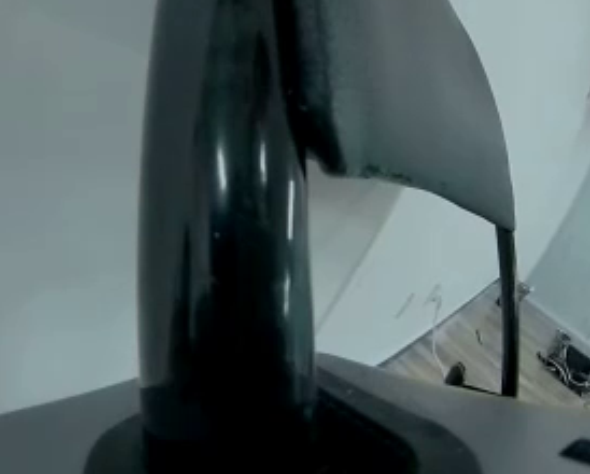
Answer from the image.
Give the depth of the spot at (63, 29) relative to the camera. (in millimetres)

Maybe 118 mm.

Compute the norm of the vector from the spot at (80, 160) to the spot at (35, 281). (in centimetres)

Just about 10 cm.

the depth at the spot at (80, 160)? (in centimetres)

The depth is 17 cm.

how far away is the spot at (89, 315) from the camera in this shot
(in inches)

It's 9 in away.

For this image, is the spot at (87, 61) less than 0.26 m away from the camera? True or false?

true

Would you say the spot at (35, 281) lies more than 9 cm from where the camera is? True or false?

true

